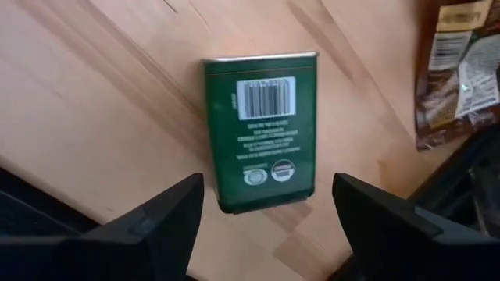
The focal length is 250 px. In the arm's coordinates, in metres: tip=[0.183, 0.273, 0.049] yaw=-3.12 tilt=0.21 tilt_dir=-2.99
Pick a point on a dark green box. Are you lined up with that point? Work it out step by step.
Dark green box: pixel (262, 129)
Spot straight below the gripper: (261, 161)
Offset right in the image ≈ 0.000 m
Offset up in the image ≈ 0.018 m
Image right, in the arm's axes = (cos(yaw), sin(yaw)) = (cos(-3.12), sin(-3.12)) = (-1.000, -0.022)
Image up, in the arm's axes = (-sin(yaw), cos(yaw)) = (0.022, -1.000)
Move = offset right * image right + offset up * image up = 0.000 * (-1.000, -0.022) + 0.018 * (0.022, -1.000) = (0.000, -0.018) m
Target = tip + move = (0.183, 0.273) + (0.000, -0.018) = (0.183, 0.255) m
Length of the move = sqrt(0.000^2 + (-0.018)^2) = 0.018 m
Lined up (within 0.02 m)? 0.018 < 0.02, so yes
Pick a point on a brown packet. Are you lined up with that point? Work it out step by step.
Brown packet: pixel (460, 71)
Spot straight below the gripper: (261, 161)
Offset right in the image ≈ 0.145 m
Offset up in the image ≈ 0.043 m
Image right, in the arm's axes = (cos(yaw), sin(yaw)) = (cos(-3.12), sin(-3.12)) = (-1.000, -0.022)
Image up, in the arm's axes = (-sin(yaw), cos(yaw)) = (0.022, -1.000)
Move = offset right * image right + offset up * image up = 0.145 * (-1.000, -0.022) + 0.043 * (0.022, -1.000) = (-0.144, -0.046) m
Target = tip + move = (0.183, 0.273) + (-0.144, -0.046) = (0.039, 0.227) m
Length of the move = sqrt((-0.144)^2 + (-0.046)^2) = 0.151 m
Lined up (within 0.02 m)? 0.151 >= 0.02, so no
